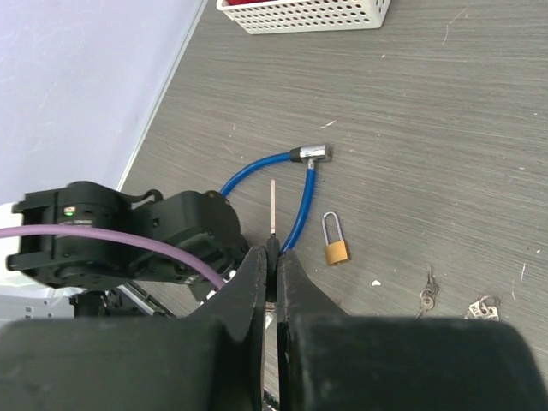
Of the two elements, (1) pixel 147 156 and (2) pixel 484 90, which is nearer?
(2) pixel 484 90

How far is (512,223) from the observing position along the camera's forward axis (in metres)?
0.388

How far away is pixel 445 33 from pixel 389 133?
15.2 cm

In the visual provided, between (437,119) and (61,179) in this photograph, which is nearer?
(437,119)

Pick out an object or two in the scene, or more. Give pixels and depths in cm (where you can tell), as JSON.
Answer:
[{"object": "key", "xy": [273, 206]}, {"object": "brass padlock", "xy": [337, 250], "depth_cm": 47.6}]

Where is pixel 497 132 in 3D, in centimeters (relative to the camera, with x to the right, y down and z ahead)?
(25.7, -8.4, 42.0)

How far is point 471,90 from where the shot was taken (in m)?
0.449

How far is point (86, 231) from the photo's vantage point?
0.277 m

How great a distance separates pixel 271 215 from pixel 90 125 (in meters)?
0.499

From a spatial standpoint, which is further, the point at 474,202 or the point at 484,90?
the point at 484,90

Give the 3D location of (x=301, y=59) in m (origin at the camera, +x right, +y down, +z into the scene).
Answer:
(0.046, -0.242, 0.617)

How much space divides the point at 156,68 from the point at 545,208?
823mm

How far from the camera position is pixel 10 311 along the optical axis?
0.464 metres

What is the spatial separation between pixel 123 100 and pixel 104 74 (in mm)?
68

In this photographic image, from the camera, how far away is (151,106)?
2.702 feet

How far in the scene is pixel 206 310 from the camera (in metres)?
0.084

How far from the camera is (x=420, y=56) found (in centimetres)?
50.0

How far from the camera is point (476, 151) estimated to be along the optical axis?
1.399ft
